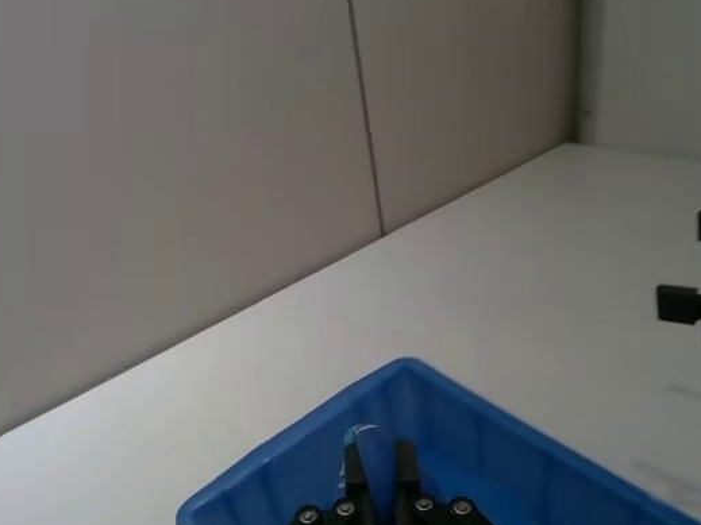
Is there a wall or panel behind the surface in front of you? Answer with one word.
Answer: Yes
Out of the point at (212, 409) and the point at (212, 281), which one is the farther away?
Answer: The point at (212, 281)
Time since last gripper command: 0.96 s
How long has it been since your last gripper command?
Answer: 0.96 s
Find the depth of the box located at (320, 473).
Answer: 32.8 centimeters
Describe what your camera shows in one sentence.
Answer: A black gripper holds a blue object over a blue plastic bin on a white surface, with pale panels behind it.
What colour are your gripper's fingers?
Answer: Black
